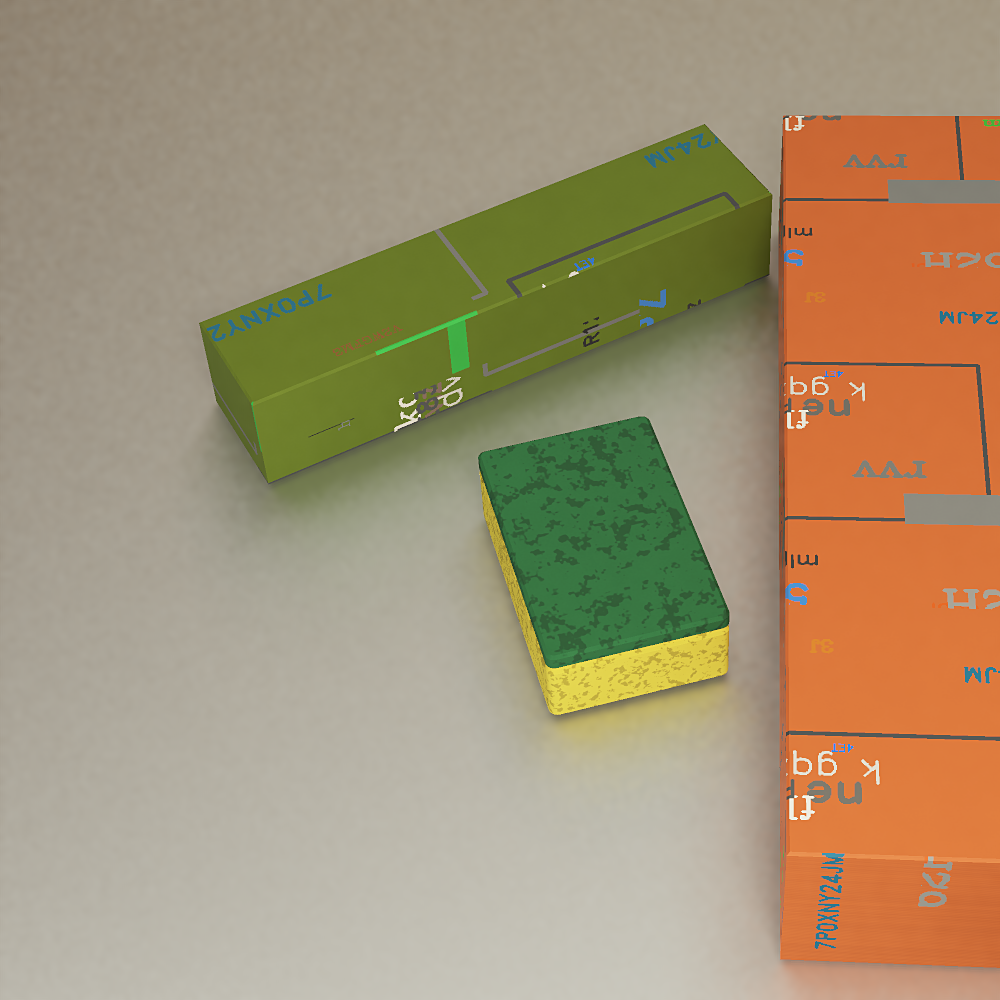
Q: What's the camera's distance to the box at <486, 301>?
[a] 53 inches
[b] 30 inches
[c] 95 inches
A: [b]
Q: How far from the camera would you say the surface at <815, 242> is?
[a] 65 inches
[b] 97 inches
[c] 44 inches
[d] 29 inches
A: [d]
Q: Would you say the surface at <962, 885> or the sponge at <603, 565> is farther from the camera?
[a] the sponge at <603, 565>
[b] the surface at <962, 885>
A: [a]
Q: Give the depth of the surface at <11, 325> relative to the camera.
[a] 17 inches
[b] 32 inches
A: [b]
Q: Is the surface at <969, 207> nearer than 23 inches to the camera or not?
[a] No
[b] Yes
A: [a]
